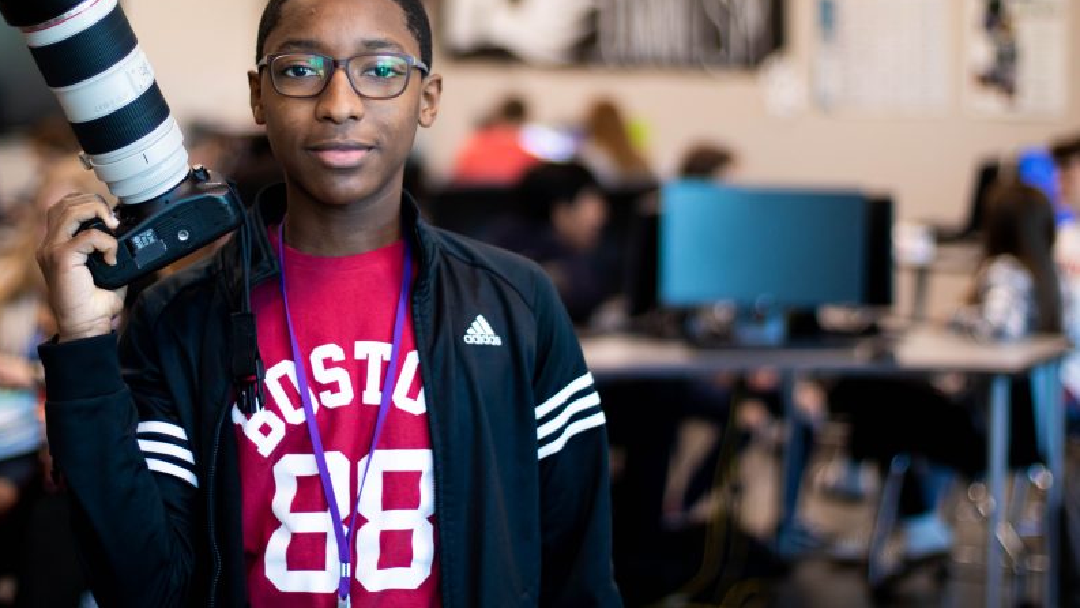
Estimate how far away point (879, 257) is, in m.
4.039
